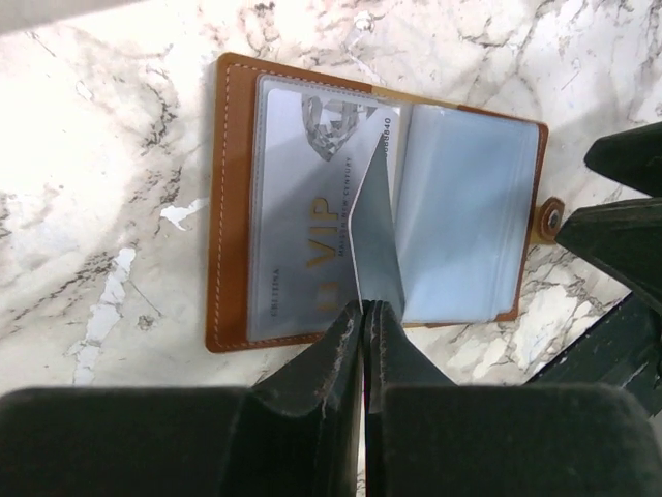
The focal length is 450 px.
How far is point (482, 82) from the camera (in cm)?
20.9
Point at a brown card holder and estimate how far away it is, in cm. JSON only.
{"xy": [239, 69], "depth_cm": 15.0}
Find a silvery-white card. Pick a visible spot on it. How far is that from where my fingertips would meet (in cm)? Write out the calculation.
Where the fingertips would meet: pixel (369, 310), depth ~ 14.9 cm
Silvery-white card: pixel (321, 132), depth ~ 16.6 cm
Ahead = object depth - fingertip depth = 16.6 - 14.9 = 1.7 cm
Right of the fingertips ~ -1.9 cm
Down from the fingertips ~ -6.4 cm
Total distance = sqrt(ahead**2 + right**2 + down**2) = sqrt(1.7**2 + (-1.9)**2 + (-6.4)**2) = 6.9 cm
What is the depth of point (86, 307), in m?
0.142
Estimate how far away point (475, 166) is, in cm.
20.4
